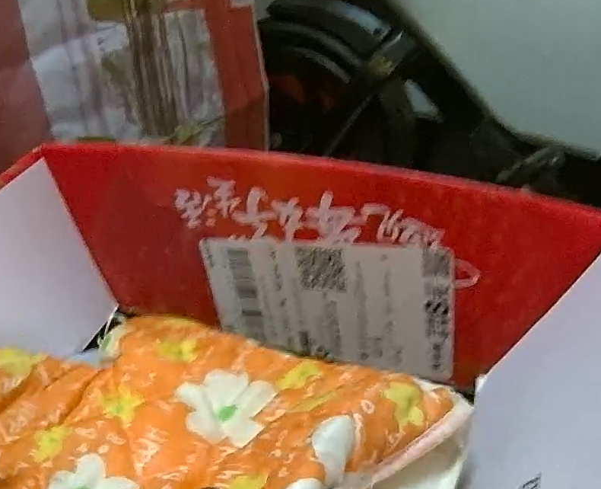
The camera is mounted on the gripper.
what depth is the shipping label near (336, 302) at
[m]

The picture puts the shipping label near (336, 302) at a depth of 0.280 m.

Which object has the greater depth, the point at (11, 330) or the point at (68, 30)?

Depth comparison of the point at (11, 330) and the point at (68, 30): the farther is the point at (68, 30).

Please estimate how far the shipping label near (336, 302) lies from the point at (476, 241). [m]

The direct distance between the shipping label near (336, 302) and the point at (476, 241) works out to 0.078 m.

